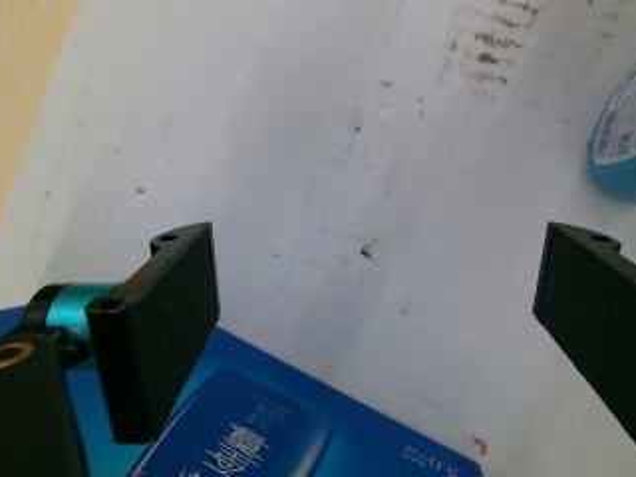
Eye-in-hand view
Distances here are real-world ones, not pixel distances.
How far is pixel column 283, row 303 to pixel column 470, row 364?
approximately 120 mm

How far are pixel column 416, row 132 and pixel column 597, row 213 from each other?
approximately 115 mm

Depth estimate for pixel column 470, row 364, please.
approximately 254 mm

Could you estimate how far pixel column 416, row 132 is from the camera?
approximately 258 mm

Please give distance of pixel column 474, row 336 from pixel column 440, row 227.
approximately 69 mm

